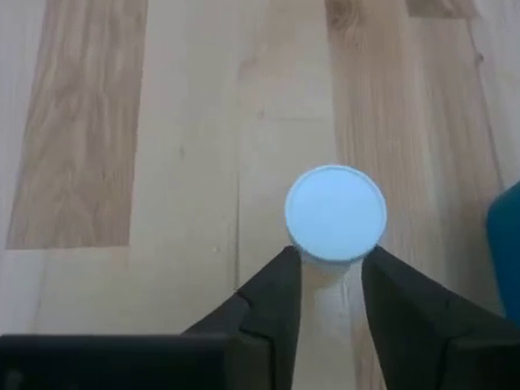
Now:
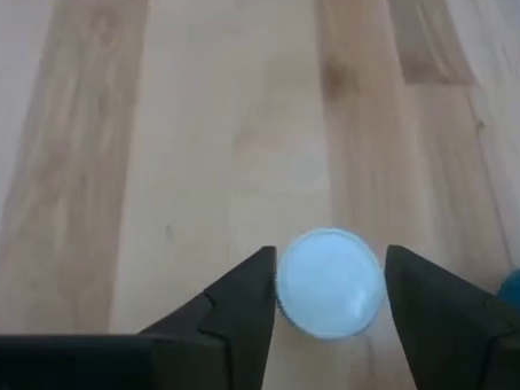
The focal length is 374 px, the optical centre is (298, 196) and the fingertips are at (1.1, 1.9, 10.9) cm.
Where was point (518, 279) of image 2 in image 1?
[506, 198]
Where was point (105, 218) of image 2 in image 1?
[121, 138]
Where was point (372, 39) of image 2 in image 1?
out of view
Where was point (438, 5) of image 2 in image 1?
out of view
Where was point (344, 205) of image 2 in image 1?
[346, 132]
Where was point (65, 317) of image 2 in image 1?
[88, 233]
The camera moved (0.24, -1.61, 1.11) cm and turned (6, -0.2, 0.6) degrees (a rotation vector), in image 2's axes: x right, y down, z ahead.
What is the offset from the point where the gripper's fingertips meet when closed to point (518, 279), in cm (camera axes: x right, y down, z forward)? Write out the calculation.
In image 1: (506, 198)
Lens distortion: small
Without the rotation = (506, 198) rotated by (-6, 0.2, -0.6) degrees = (509, 235)
Disparity in y = 235 - 279 = -44 px
Pixels from centre = 235 - 196 = 39 px
Depth = (focal length * move down - pixels from centre * move ahead) / disparity = (374 * (-1.61) - 39 * 1.11) / (-44) = (-602.14 - 43.29) / (-44) = -645.43 / (-44) = 14.7 cm
Right of the camera = (x - centre x) * depth / focal length = (518 - 298) * 14.7 / 374 = 8.6 cm
Down from the camera = (y - centre y) * depth / focal length = (279 - 196) * 14.7 / 374 = 3.3 cm
From the fingertips = (right, down, depth) - fingertips = (8.6, 3.3, 14.7) - (1.1, 1.9, 10.9) = (7.5, 1.4, 3.8) cm
Would closing now pinch that exact spot? no
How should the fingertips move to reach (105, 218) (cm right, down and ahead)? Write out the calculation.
In image 1: (121, 138)
Lens distortion: small
Without the rotation = (121, 138) rotated by (-6, 0.2, -0.6) degrees = (124, 179)
Disparity in y = 179 - 218 = -39 px
Pixels from centre = 179 - 196 = -17 px
Depth = (focal length * move down - pixels from centre * move ahead) / disparity = (374 * (-1.61) - (-17) * 1.11) / (-39) = (-602.14 - (-18.87)) / (-39) = -583.27 / (-39) = 15.0 cm
Right of the camera = (x - centre x) * depth / focal length = (105 - 298) * 15.0 / 374 = -7.7 cm
Down from the camera = (y - centre y) * depth / focal length = (218 - 196) * 15.0 / 374 = 0.9 cm
From the fingertips = (right, down, depth) - fingertips = (-7.7, 0.9, 15.0) - (1.1, 1.9, 10.9) = (-8.8, -1.0, 4.1) cm
Would closing now pinch that exact spot? no
